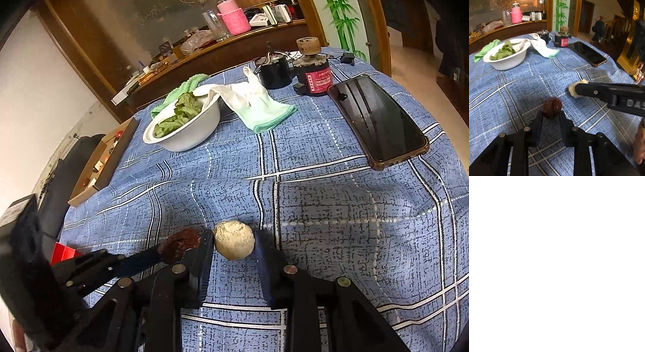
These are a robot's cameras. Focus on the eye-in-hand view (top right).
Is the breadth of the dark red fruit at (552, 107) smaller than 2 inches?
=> yes
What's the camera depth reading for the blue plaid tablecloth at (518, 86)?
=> 5.9 inches
